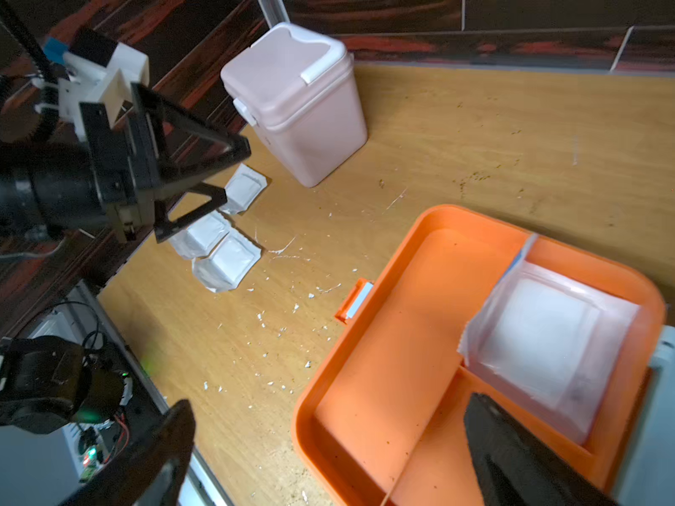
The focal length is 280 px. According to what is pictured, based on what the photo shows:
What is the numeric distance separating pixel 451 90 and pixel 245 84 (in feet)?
1.172

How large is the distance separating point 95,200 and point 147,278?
41.4 centimetres

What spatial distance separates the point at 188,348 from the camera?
1.382 ft

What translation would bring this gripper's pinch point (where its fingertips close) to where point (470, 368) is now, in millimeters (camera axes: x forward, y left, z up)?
(105, -95, -25)

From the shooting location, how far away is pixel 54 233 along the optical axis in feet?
0.595

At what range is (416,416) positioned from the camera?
205mm

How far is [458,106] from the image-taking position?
0.490 metres

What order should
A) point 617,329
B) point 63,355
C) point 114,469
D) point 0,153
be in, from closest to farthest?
point 114,469, point 0,153, point 617,329, point 63,355

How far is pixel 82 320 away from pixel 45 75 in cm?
49.3

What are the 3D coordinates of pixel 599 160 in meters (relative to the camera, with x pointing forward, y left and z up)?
(0.368, -0.328, 0.109)

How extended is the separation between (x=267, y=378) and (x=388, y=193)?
30.5 centimetres

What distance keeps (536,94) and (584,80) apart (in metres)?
0.063

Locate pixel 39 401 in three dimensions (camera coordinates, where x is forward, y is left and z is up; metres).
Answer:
(0.295, 0.324, -0.150)

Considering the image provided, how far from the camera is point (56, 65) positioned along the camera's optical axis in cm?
20.3

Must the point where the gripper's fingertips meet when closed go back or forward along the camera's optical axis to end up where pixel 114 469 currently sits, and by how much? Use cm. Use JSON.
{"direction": "back", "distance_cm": 3.1}

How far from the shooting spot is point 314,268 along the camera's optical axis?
0.422 meters

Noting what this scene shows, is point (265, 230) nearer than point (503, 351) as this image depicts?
No

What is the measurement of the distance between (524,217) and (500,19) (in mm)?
336

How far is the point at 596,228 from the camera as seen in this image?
13.01 inches

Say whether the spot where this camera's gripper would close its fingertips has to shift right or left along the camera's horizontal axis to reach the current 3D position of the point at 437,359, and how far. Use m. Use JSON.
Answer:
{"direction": "right", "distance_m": 0.079}

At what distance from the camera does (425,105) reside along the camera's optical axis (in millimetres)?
517

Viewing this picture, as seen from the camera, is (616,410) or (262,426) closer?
(616,410)

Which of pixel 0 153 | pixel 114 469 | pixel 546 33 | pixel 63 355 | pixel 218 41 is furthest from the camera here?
pixel 218 41

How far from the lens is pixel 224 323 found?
1.389ft

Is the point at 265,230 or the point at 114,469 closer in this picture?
the point at 114,469

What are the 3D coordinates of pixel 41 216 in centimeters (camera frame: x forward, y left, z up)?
(17.1, 18.8, 2.2)

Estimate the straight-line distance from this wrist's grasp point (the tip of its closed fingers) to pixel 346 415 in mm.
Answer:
142
